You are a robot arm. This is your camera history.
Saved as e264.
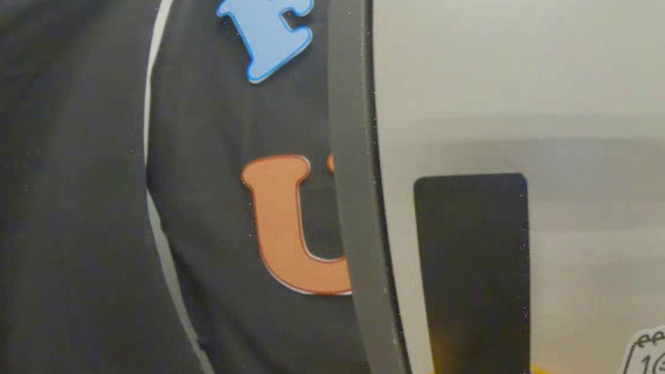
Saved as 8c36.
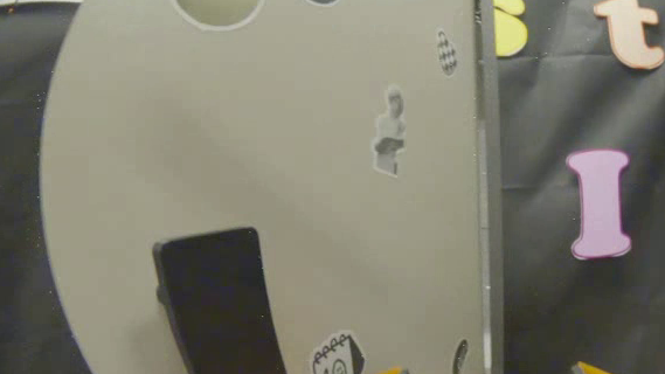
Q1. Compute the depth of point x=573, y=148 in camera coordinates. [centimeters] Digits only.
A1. 77.7

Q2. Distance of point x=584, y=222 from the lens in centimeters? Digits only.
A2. 75.2

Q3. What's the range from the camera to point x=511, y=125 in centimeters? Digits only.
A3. 84.3

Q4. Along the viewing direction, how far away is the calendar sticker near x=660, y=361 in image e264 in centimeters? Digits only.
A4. 9.4

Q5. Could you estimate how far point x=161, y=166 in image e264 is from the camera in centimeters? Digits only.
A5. 86.6

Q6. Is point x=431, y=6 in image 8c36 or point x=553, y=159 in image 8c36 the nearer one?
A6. point x=431, y=6 in image 8c36

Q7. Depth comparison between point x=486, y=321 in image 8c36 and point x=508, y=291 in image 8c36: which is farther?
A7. point x=508, y=291 in image 8c36

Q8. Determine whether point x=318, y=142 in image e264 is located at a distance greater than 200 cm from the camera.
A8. No

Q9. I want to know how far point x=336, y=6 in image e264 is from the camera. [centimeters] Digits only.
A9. 14.5

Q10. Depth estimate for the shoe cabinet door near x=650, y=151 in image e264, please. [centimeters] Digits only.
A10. 9.5

